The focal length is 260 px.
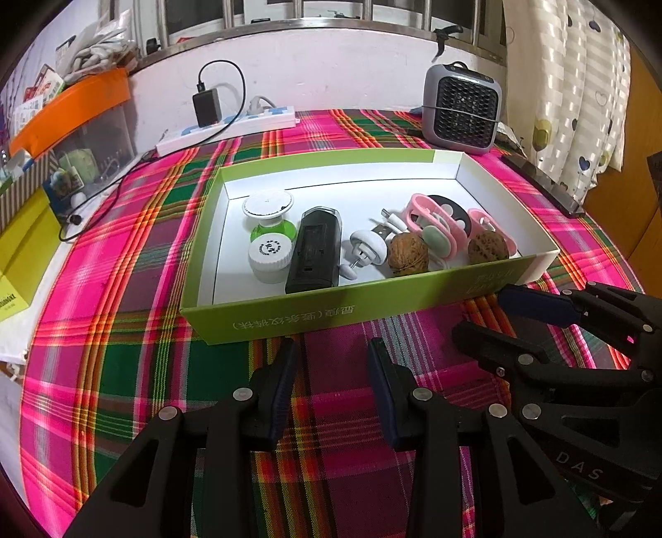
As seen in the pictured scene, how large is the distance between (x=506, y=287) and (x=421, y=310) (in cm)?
6.1

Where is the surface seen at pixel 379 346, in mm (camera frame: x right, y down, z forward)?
(22, 29, 110)

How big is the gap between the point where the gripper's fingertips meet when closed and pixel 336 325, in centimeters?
1.2

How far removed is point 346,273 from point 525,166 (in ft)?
1.304

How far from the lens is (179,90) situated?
344mm

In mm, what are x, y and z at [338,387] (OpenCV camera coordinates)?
(4, 52, 116)

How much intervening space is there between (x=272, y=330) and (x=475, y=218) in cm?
17.3

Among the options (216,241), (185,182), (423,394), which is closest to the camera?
(423,394)

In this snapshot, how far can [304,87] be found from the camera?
16.13 inches

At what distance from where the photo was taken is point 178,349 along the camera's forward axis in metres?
0.127

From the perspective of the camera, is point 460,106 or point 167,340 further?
point 460,106

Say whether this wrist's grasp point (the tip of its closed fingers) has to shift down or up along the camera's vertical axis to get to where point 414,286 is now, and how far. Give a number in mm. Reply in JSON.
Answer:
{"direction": "up", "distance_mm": 32}

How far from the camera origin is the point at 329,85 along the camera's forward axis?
1.360 ft

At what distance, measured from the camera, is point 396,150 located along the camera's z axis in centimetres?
21.0

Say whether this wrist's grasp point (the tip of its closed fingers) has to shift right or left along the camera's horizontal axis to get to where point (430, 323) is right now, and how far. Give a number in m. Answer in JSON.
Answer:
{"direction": "right", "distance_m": 0.058}

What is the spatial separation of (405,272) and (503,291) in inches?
2.76

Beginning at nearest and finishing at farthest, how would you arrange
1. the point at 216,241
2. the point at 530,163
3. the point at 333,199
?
the point at 216,241 < the point at 333,199 < the point at 530,163

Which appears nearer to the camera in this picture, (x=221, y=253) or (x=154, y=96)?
(x=221, y=253)

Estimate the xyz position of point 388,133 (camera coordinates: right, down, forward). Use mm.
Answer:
(91, -235, 348)

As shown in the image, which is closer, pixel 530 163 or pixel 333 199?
pixel 333 199

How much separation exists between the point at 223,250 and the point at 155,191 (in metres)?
0.186

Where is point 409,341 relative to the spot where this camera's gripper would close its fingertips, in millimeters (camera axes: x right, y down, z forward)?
(43, -2, 1)

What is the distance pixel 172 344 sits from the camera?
0.129 meters

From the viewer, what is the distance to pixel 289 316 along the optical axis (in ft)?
0.386

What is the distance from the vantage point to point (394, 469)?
8.9 cm

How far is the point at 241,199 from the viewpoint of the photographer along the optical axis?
21.5cm
